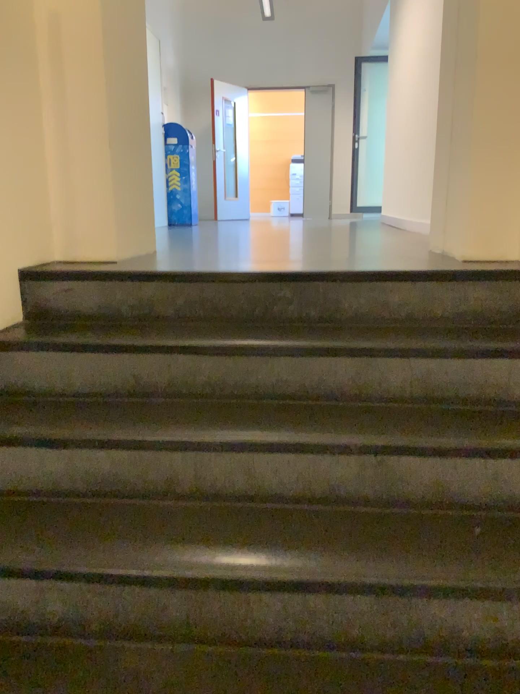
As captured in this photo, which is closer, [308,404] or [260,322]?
[308,404]

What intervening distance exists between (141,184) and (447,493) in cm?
175

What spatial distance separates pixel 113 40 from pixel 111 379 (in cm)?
137

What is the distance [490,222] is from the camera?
1945 millimetres

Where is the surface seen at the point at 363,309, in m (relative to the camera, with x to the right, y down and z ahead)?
(0.33, -0.09, 1.81)

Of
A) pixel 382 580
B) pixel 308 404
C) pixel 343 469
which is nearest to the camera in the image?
pixel 382 580

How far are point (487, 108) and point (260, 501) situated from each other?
1477 millimetres

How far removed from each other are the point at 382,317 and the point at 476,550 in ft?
2.58

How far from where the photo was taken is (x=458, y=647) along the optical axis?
1.13 meters

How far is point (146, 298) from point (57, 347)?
338mm

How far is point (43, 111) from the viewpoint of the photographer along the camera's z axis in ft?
6.68

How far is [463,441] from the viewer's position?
4.44ft

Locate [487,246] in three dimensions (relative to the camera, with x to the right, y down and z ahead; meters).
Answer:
(0.78, -0.32, 1.98)

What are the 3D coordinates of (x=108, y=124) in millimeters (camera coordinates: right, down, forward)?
(-548, -780, 2105)

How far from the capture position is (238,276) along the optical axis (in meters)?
1.84

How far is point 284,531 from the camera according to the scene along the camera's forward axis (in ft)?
4.13

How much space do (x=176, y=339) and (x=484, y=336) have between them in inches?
35.1

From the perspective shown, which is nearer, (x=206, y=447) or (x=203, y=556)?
(x=203, y=556)

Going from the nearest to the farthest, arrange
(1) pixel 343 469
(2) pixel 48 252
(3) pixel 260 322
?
(1) pixel 343 469 < (3) pixel 260 322 < (2) pixel 48 252

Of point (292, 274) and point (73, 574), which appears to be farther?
point (292, 274)

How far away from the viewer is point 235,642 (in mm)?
1154

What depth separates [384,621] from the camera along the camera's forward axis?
1.14 metres

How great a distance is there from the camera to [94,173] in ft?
6.75
